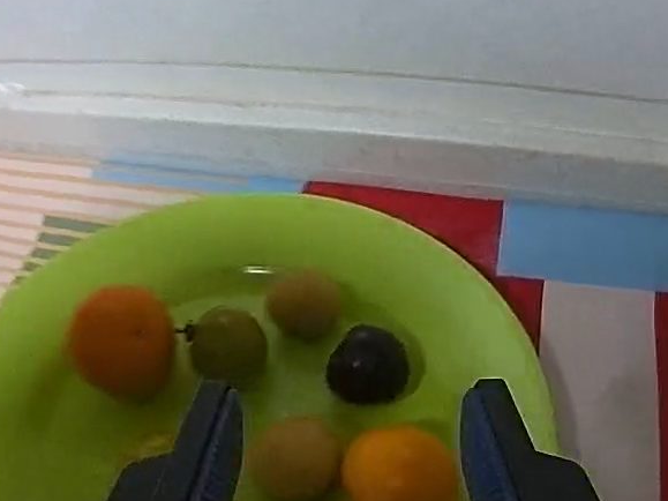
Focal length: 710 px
How wide do my fingers need to spread to hold the green fruit at (227,344) in cm? -> 3 cm, roughly.
Now find how far the green fruit at (227,344) is from the lime-green plate at (29,449). Report lengths in cm. -> Estimated: 8 cm.
Estimate the camera's range to the lime-green plate. Report lengths in cm. -> It's 23 cm away.
